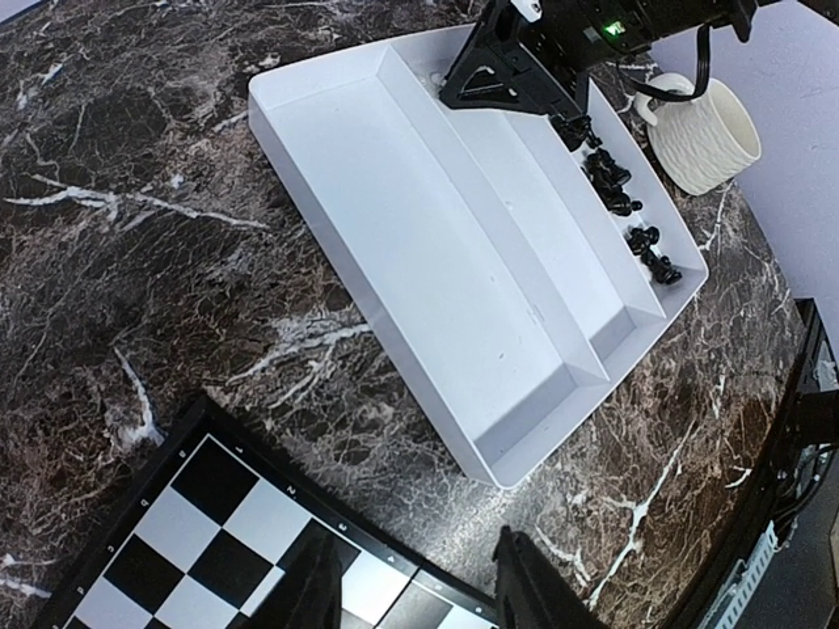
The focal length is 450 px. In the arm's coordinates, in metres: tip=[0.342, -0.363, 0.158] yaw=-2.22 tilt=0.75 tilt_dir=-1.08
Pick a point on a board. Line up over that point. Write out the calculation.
Board: pixel (211, 527)
Going straight down, the gripper lands at: (323, 487)
Error right in the image ≈ -0.055 m
Error up in the image ≈ -0.020 m
Image right, in the arm's axes = (cos(yaw), sin(yaw)) = (cos(-2.22), sin(-2.22)) = (-0.605, -0.797)
Image up, in the arm's axes = (-sin(yaw), cos(yaw)) = (0.797, -0.605)
Move = error right · image right + error up · image up = -0.055 · (-0.605, -0.797) + (-0.020) · (0.797, -0.605) = (0.017, 0.056) m
New position = tip + move = (0.342, -0.363) + (0.017, 0.056) = (0.359, -0.307) m
Length of the move = √(0.017² + 0.056²) = 0.059 m
Lined up before the move (within 0.02 m)? 0.059 ≥ 0.02, so no
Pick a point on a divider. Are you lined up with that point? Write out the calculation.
Divider: pixel (403, 85)
Going straight down, the gripper lands at: (323, 487)
Error right in the image ≈ 0.042 m
Error up in the image ≈ 0.246 m
Image right, in the arm's axes = (cos(yaw), sin(yaw)) = (cos(-2.22), sin(-2.22)) = (-0.605, -0.797)
Image up, in the arm's axes = (-sin(yaw), cos(yaw)) = (0.797, -0.605)
Move = error right · image right + error up · image up = 0.042 · (-0.605, -0.797) + 0.246 · (0.797, -0.605) = (0.171, -0.182) m
New position = tip + move = (0.342, -0.363) + (0.171, -0.182) = (0.513, -0.545) m
Length of the move = √(0.171² + (-0.182)²) = 0.250 m
Lined up (within 0.02 m)? 0.250 ≥ 0.02, so no
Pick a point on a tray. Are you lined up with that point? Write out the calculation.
Tray: pixel (493, 275)
Going straight down, the gripper lands at: (323, 487)
Error right in the image ≈ 0.108 m
Error up in the image ≈ 0.123 m
Image right, in the arm's axes = (cos(yaw), sin(yaw)) = (cos(-2.22), sin(-2.22)) = (-0.605, -0.797)
Image up, in the arm's axes = (-sin(yaw), cos(yaw)) = (0.797, -0.605)
Move = error right · image right + error up · image up = 0.108 · (-0.605, -0.797) + 0.123 · (0.797, -0.605) = (0.033, -0.160) m
New position = tip + move = (0.342, -0.363) + (0.033, -0.160) = (0.375, -0.523) m
Length of the move = √(0.033² + (-0.160)²) = 0.163 m
Lined up (within 0.02 m)? 0.163 ≥ 0.02, so no
